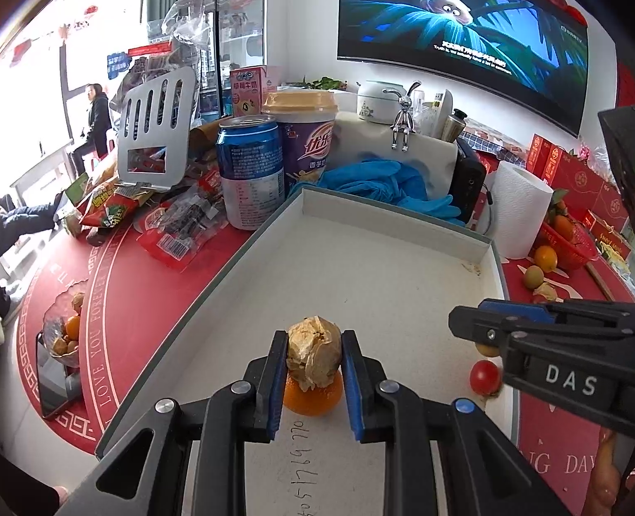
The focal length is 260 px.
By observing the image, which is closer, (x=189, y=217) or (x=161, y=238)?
(x=161, y=238)

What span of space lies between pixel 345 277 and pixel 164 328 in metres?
0.154

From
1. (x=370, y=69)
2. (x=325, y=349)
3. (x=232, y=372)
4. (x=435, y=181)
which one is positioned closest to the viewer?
(x=325, y=349)

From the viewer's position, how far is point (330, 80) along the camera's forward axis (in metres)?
1.555

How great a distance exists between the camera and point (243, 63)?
150.9 cm

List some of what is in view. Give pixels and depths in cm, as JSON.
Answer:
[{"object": "tomato", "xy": [485, 377], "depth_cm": 12.3}, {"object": "papery husked groundcherry", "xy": [315, 351], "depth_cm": 9.6}, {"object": "small orange", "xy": [313, 398], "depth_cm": 10.6}, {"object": "blue can", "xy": [250, 170], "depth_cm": 21.0}, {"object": "shallow white tray", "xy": [360, 257], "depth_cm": 22.8}, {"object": "paper towel roll", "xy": [519, 210], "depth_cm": 21.1}]

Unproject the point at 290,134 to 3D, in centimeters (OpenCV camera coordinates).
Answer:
(-2.6, -12.3, 23.0)

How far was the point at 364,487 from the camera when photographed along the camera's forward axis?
92 mm

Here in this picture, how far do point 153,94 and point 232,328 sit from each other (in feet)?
0.884

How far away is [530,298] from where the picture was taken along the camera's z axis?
0.657 feet

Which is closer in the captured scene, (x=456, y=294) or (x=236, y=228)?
(x=456, y=294)

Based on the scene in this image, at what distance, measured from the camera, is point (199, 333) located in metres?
0.146

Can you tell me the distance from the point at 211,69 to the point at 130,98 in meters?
2.094

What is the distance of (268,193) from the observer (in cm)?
23.2

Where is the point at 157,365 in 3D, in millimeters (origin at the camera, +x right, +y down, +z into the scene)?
(-89, 58, 112)

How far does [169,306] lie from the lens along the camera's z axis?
18.5 cm

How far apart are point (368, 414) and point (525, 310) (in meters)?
0.119

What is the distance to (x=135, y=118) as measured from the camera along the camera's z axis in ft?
0.713
